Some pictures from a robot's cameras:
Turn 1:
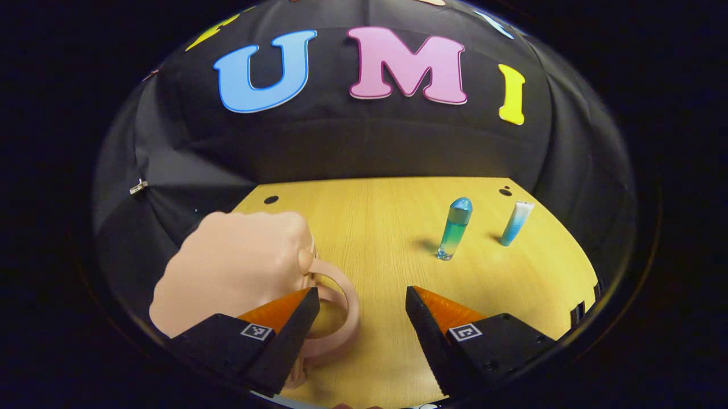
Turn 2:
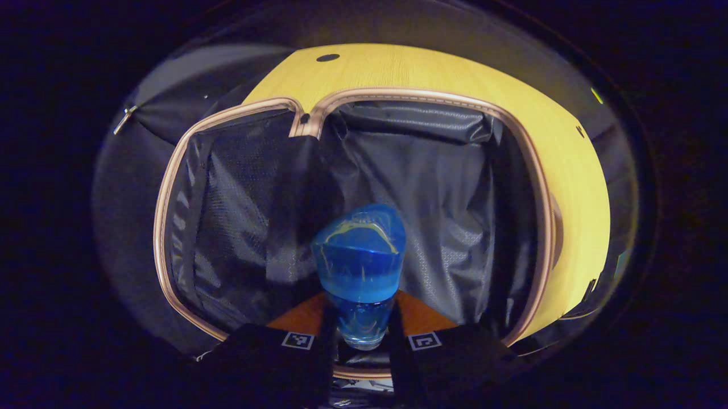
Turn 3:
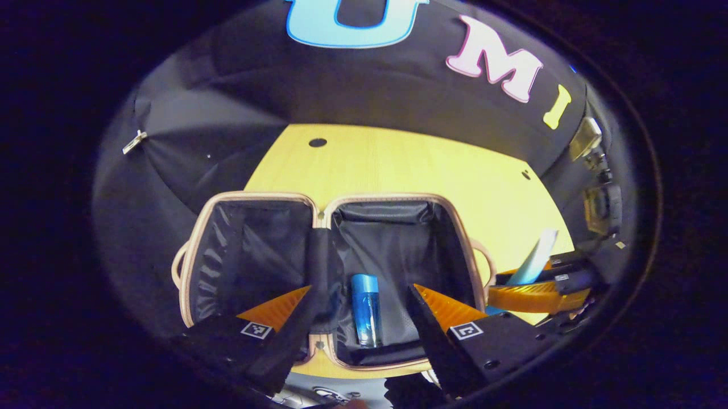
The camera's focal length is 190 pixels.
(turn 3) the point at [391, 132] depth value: 20.0 in
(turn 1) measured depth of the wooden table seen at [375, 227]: 17.9 in
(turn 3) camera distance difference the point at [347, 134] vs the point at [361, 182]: 3.8 in
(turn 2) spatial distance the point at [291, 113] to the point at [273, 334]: 8.2 in
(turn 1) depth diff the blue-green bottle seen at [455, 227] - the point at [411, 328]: 2.7 in
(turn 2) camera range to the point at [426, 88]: 10.1 in
